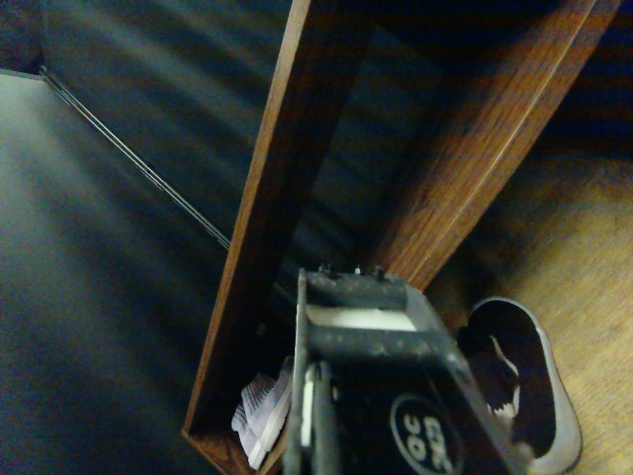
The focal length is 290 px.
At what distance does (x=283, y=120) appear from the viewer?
7.95 inches

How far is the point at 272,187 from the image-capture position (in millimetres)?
238

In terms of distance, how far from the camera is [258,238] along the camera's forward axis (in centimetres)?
26.4

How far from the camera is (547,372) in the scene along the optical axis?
0.618 ft

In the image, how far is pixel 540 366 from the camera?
0.637 ft

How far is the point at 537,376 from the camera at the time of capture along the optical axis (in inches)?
7.58

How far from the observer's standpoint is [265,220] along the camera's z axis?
0.259m

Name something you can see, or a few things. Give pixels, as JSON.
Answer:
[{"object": "black shoe", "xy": [529, 396]}, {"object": "lavender shoes", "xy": [258, 415]}]

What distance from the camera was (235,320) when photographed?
319 millimetres
